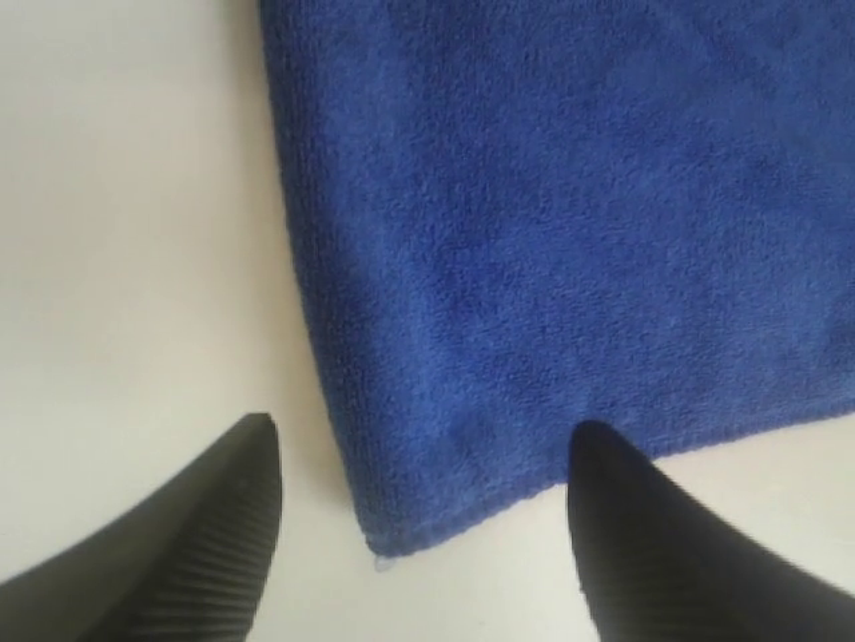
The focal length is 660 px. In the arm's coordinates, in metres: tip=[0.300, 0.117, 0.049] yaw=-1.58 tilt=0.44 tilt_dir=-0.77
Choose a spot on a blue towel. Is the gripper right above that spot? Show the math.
Blue towel: pixel (571, 210)
Spot straight below the gripper: (380, 428)
Error right in the picture ≈ 0.053 m
Error up in the picture ≈ 0.051 m
Picture right, in the arm's axes = (cos(yaw), sin(yaw)) = (cos(-1.58), sin(-1.58)) = (-0.009, -1.000)
Picture up, in the arm's axes = (-sin(yaw), cos(yaw)) = (1.000, -0.009)
Move = error right * picture right + error up * picture up = 0.053 * (-0.009, -1.000) + 0.051 * (1.000, -0.009) = (0.051, -0.053) m
New position = tip + move = (0.300, 0.117) + (0.051, -0.053) = (0.351, 0.064) m
Length of the move = sqrt(0.051^2 + (-0.053)^2) = 0.074 m
Lined up (within 0.02 m)? 0.074 >= 0.02, so no
